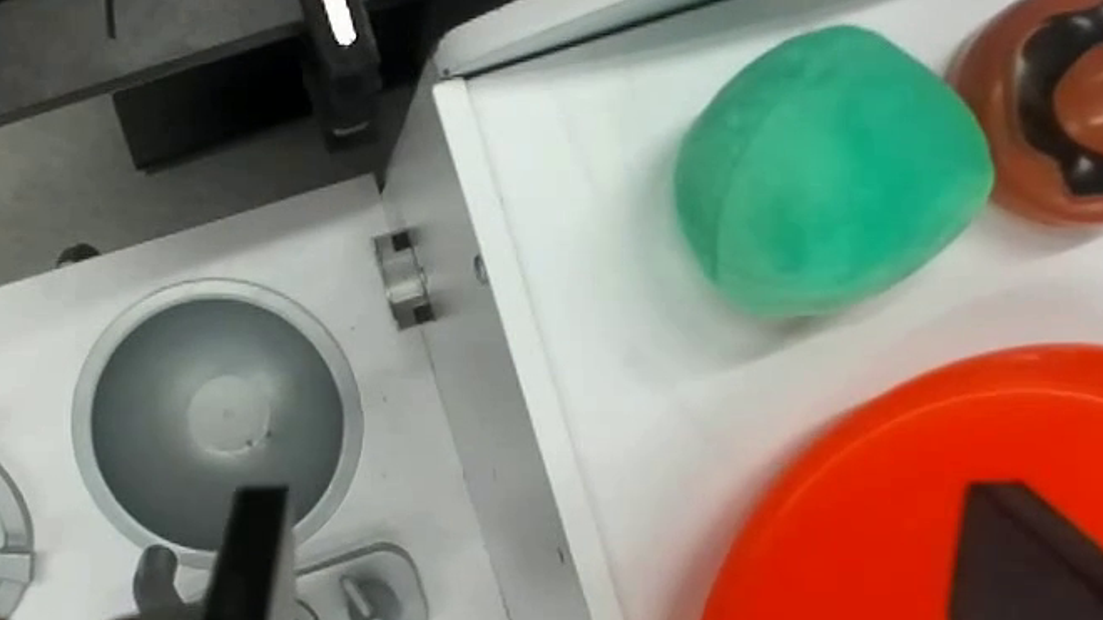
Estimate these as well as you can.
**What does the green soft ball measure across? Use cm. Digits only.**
6.5

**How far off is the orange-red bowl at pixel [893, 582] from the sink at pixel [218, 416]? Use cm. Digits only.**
47.6

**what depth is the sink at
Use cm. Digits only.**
73.1

